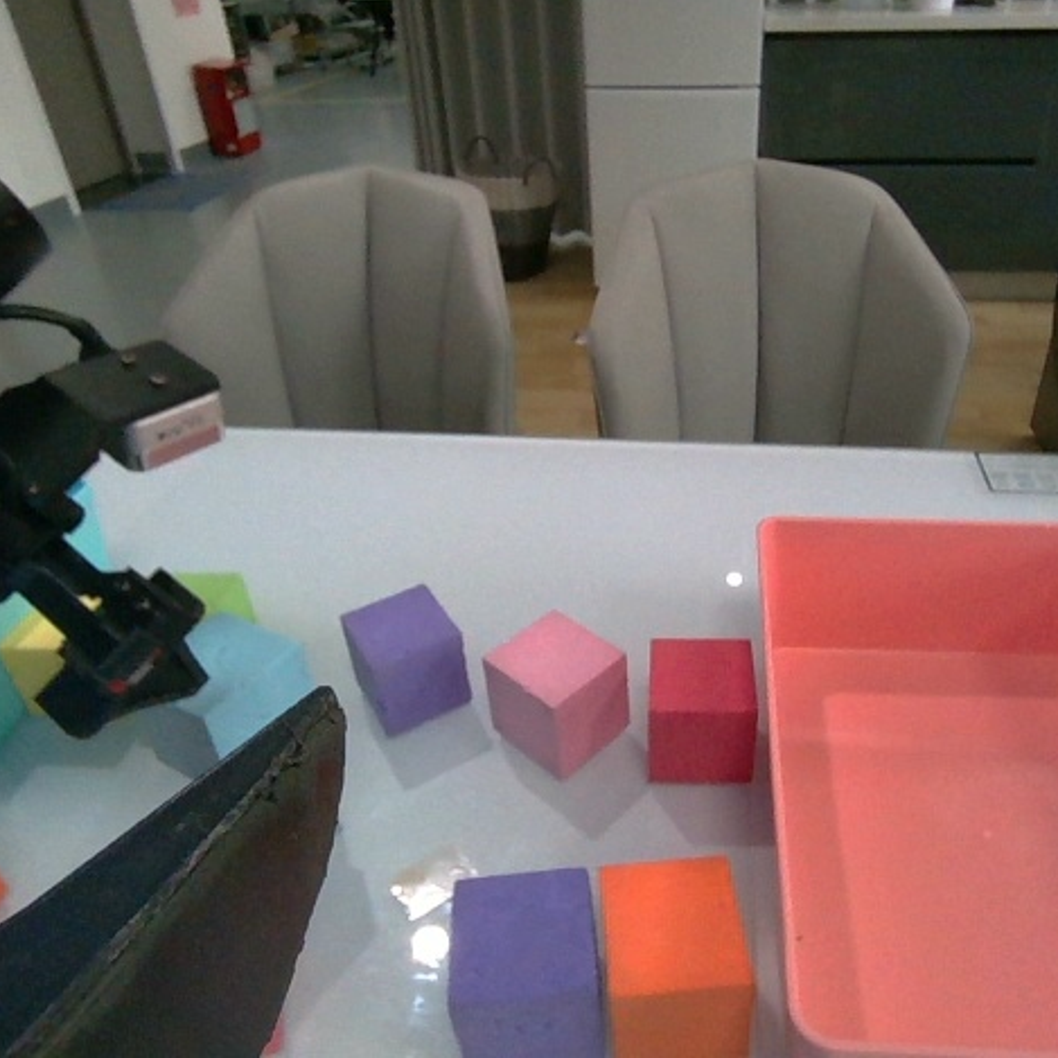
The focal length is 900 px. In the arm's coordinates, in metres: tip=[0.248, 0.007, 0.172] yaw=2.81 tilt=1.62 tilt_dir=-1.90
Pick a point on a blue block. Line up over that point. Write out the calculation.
Blue block: at (258, 668)
Going straight down, the gripper lands: below the picture
Offset right in the picture ≈ -0.224 m
Offset up in the picture ≈ 0.318 m
Picture right, in the arm's axes = (cos(yaw), sin(yaw)) = (cos(2.81), sin(2.81)) = (-0.946, 0.326)
Picture up, in the arm's axes = (-sin(yaw), cos(yaw)) = (-0.326, -0.946)
Move = offset right × picture right + offset up × picture up = -0.224 × (-0.946, 0.326) + 0.318 × (-0.326, -0.946) = (0.108, -0.374) m
Target = tip + move = (0.248, 0.007) + (0.108, -0.374) = (0.356, -0.367) m
Length of the move = √(0.108² + (-0.374)²) = 0.389 m
Lined up to begin with (within 0.02 m)? 0.389 ≥ 0.02, so no
